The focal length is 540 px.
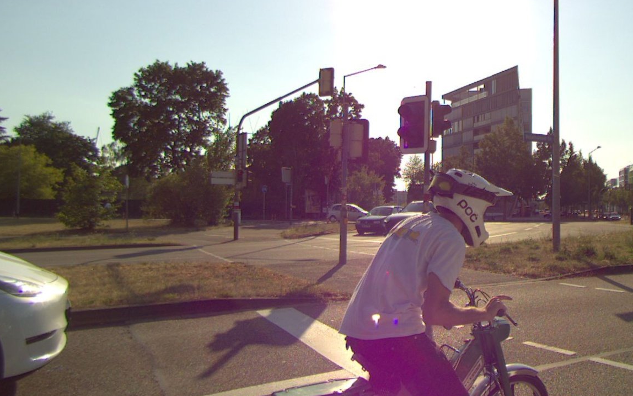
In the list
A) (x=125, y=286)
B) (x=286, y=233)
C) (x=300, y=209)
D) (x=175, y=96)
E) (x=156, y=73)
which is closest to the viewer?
(x=125, y=286)

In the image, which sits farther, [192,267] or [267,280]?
[192,267]

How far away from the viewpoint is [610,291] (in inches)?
307

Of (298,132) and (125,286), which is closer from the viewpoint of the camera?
(125,286)

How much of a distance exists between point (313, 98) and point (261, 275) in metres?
63.7

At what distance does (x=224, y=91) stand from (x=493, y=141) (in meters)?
36.8

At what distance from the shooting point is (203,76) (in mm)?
73072

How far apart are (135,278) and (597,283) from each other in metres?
7.58

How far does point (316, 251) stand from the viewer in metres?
14.9

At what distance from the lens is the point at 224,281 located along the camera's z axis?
852 cm

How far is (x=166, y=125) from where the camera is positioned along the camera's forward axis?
71.9 meters

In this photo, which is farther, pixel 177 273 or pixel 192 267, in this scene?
pixel 192 267

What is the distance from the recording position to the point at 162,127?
71860 mm

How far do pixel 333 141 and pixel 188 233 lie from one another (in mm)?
15476

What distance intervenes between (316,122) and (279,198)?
9836 millimetres

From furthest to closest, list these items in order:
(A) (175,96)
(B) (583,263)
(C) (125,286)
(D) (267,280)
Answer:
(A) (175,96) → (B) (583,263) → (D) (267,280) → (C) (125,286)

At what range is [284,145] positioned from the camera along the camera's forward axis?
67.3 meters

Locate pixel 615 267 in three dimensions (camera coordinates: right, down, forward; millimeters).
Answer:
(6144, 1388, 10448)

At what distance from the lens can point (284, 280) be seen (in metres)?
8.78

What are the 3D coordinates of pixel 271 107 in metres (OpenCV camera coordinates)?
(-5.82, -11.43, 72.97)

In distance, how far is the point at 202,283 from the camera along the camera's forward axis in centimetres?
828

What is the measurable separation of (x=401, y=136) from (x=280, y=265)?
3261 mm

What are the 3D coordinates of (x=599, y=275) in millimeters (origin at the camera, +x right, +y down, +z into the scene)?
(5250, 1402, 9501)
